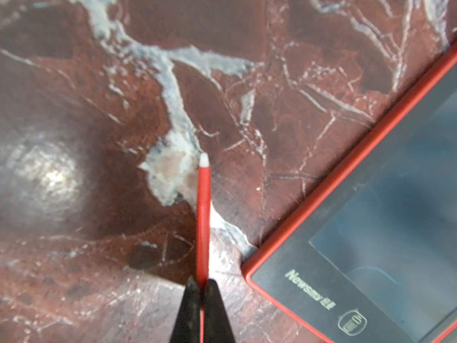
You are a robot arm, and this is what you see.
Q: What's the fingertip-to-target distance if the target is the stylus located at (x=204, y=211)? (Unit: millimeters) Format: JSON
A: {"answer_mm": 33}
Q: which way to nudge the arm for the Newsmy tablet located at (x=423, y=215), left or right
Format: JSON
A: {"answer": "right"}
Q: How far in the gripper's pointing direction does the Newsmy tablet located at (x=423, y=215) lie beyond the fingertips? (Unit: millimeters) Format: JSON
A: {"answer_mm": 25}
